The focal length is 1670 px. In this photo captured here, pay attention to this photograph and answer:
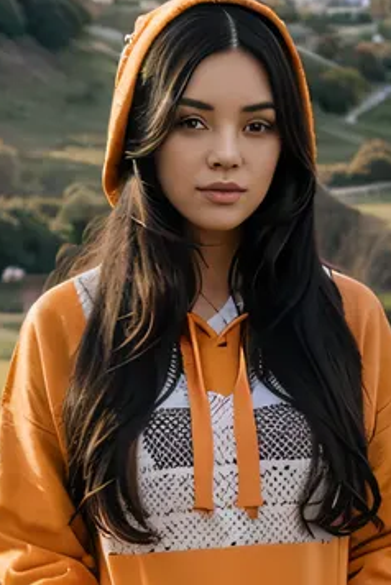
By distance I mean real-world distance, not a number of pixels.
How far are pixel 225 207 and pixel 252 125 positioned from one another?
0.11 m

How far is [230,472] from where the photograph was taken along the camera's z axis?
199 cm

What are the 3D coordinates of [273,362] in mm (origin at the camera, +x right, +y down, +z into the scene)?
(96, 86, 2063)

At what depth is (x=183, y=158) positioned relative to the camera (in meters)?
2.06

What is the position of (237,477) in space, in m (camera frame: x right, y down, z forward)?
(0.05, 0.22, 1.99)

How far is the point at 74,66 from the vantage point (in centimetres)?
763

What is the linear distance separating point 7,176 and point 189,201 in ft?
17.5

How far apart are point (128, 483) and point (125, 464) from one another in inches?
0.9

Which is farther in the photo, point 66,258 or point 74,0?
point 74,0

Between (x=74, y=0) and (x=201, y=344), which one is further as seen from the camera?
(x=74, y=0)

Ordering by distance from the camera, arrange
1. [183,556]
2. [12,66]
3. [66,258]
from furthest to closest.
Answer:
[12,66] > [66,258] > [183,556]

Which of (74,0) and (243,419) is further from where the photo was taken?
(74,0)

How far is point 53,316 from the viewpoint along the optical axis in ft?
6.97

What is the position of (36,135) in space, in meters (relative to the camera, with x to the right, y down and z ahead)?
(-0.71, -0.71, 7.57)

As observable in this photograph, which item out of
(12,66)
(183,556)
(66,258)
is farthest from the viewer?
(12,66)

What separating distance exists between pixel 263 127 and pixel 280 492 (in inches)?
17.7

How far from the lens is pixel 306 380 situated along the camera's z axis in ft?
6.75

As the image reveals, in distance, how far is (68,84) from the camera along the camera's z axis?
25.0 feet

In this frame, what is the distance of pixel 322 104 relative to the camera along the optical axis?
775cm

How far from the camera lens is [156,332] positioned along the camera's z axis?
2064 mm

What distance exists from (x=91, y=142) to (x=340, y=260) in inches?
49.7

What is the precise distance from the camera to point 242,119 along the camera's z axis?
205 centimetres

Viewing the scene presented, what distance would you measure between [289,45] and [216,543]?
62 cm
